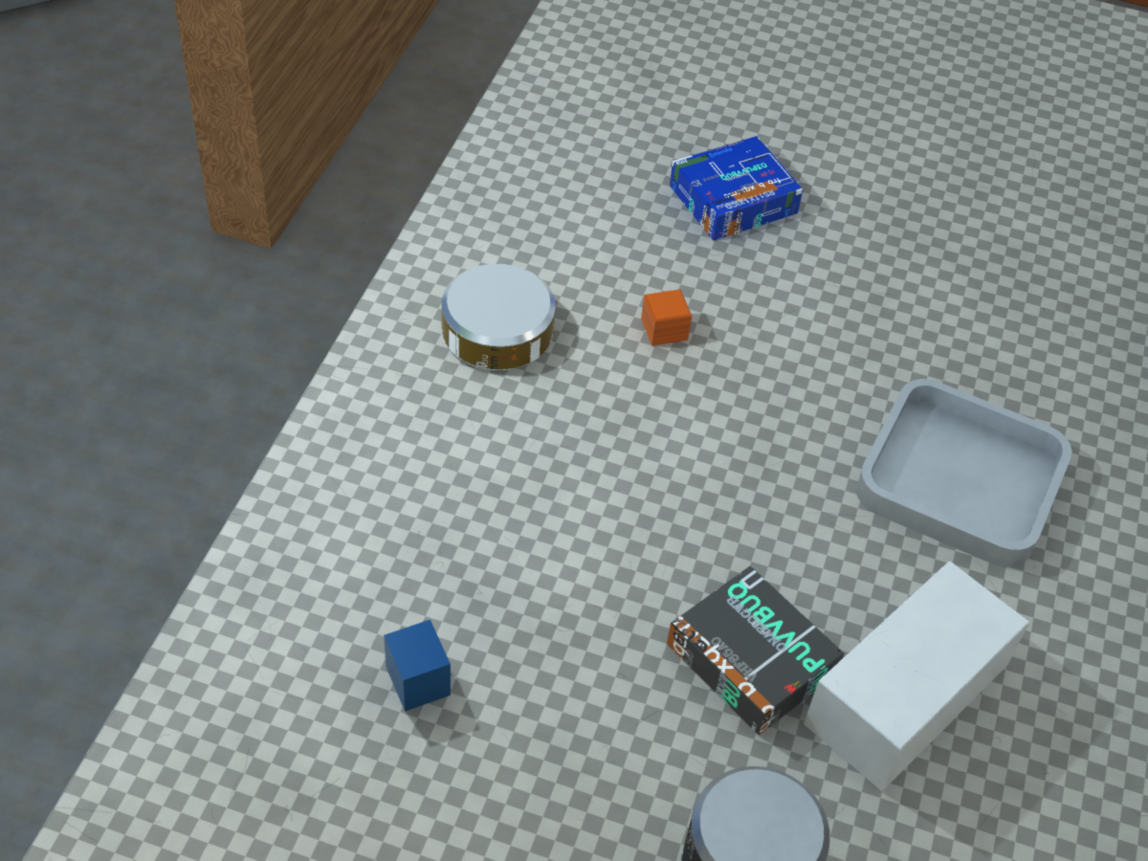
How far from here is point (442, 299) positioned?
1174mm

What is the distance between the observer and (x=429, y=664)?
966 millimetres

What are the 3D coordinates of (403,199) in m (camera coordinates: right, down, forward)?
(-0.256, -0.346, 2.355)

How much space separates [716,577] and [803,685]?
0.111 m

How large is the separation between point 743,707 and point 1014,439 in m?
0.322

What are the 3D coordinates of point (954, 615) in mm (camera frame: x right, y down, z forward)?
(240, 117, 992)

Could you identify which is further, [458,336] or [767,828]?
[458,336]

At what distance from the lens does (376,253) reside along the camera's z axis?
2.280 metres

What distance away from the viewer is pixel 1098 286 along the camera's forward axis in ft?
4.165

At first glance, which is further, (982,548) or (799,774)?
(982,548)

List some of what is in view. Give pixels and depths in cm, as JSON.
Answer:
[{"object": "tray", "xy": [964, 472], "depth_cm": 113.4}]

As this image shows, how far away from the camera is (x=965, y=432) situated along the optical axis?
3.798ft

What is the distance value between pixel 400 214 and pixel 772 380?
125.2 centimetres

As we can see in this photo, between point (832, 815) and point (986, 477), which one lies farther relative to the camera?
point (986, 477)

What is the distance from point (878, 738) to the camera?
94.0 centimetres

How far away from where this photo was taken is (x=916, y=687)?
95.7cm

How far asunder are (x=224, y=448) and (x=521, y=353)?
97.1cm

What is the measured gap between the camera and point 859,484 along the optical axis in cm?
111.1
